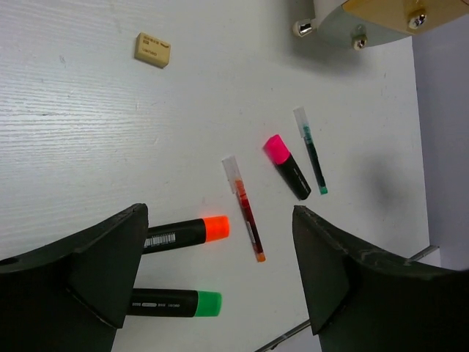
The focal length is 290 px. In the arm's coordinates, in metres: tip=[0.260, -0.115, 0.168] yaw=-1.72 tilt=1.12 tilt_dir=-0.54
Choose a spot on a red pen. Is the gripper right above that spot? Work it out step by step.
Red pen: pixel (230, 164)
Spot straight below the gripper: (121, 208)
Error right in the image ≈ 0.125 m
Error up in the image ≈ 0.053 m
Image right, in the arm's axes = (cos(yaw), sin(yaw)) = (cos(-1.72), sin(-1.72)) = (-0.149, -0.989)
Image up, in the arm's axes = (-sin(yaw), cos(yaw)) = (0.989, -0.149)
Move = error right × image right + error up × image up = 0.125 × (-0.149, -0.989) + 0.053 × (0.989, -0.149) = (0.034, -0.132) m
New position = tip + move = (0.260, -0.115) + (0.034, -0.132) = (0.294, -0.247) m
Distance to move = √(0.034² + (-0.132)²) = 0.136 m
Lined up (within 0.02 m)? 0.136 ≥ 0.02, so no
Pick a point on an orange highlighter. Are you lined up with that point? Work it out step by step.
Orange highlighter: pixel (171, 236)
Spot straight below the gripper: (121, 208)
Error right in the image ≈ 0.046 m
Error up in the image ≈ -0.028 m
Image right, in the arm's axes = (cos(yaw), sin(yaw)) = (cos(-1.72), sin(-1.72)) = (-0.149, -0.989)
Image up, in the arm's axes = (-sin(yaw), cos(yaw)) = (0.989, -0.149)
Move = error right × image right + error up × image up = 0.046 × (-0.149, -0.989) + (-0.028) × (0.989, -0.149) = (-0.035, -0.041) m
New position = tip + move = (0.260, -0.115) + (-0.035, -0.041) = (0.225, -0.156) m
Distance to move = √((-0.035)² + (-0.041)²) = 0.054 m
Lined up (within 0.02 m)? 0.054 ≥ 0.02, so no
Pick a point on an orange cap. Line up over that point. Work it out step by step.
Orange cap: pixel (217, 225)
Spot straight below the gripper: (121, 208)
Error right in the image ≈ 0.100 m
Error up in the image ≈ -0.018 m
Image right, in the arm's axes = (cos(yaw), sin(yaw)) = (cos(-1.72), sin(-1.72)) = (-0.149, -0.989)
Image up, in the arm's axes = (-sin(yaw), cos(yaw)) = (0.989, -0.149)
Move = error right × image right + error up × image up = 0.100 × (-0.149, -0.989) + (-0.018) × (0.989, -0.149) = (-0.033, -0.096) m
New position = tip + move = (0.260, -0.115) + (-0.033, -0.096) = (0.227, -0.211) m
Distance to move = √((-0.033)² + (-0.096)²) = 0.102 m
Already lined up (within 0.02 m)? 0.102 ≥ 0.02, so no
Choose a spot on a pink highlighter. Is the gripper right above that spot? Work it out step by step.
Pink highlighter: pixel (275, 148)
Spot straight below the gripper: (121, 208)
Error right in the image ≈ 0.191 m
Error up in the image ≈ 0.079 m
Image right, in the arm's axes = (cos(yaw), sin(yaw)) = (cos(-1.72), sin(-1.72)) = (-0.149, -0.989)
Image up, in the arm's axes = (-sin(yaw), cos(yaw)) = (0.989, -0.149)
Move = error right × image right + error up × image up = 0.191 × (-0.149, -0.989) + 0.079 × (0.989, -0.149) = (0.050, -0.201) m
New position = tip + move = (0.260, -0.115) + (0.050, -0.201) = (0.310, -0.316) m
Distance to move = √(0.050² + (-0.201)²) = 0.207 m
Lined up (within 0.02 m)? 0.207 ≥ 0.02, so no
